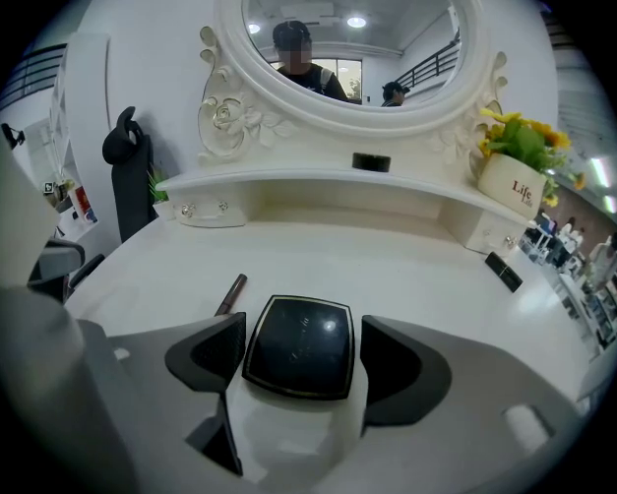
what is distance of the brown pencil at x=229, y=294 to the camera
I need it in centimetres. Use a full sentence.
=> The estimated depth of the brown pencil at x=229, y=294 from the camera is 12.3 cm.
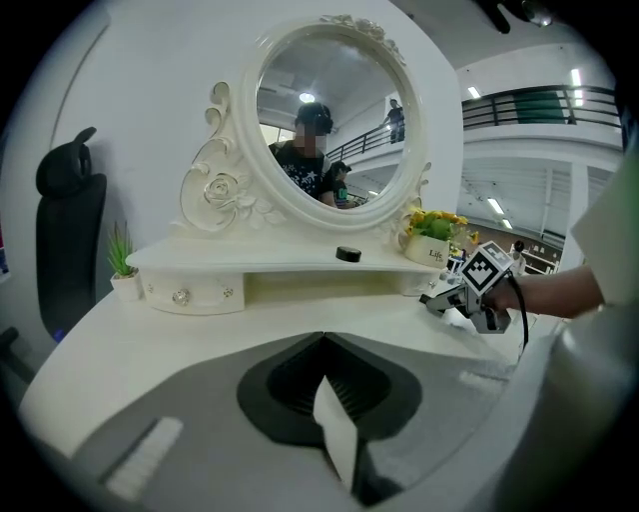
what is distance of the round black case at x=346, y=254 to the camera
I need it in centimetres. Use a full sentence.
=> The estimated depth of the round black case at x=346, y=254 from the camera is 27.8 cm.
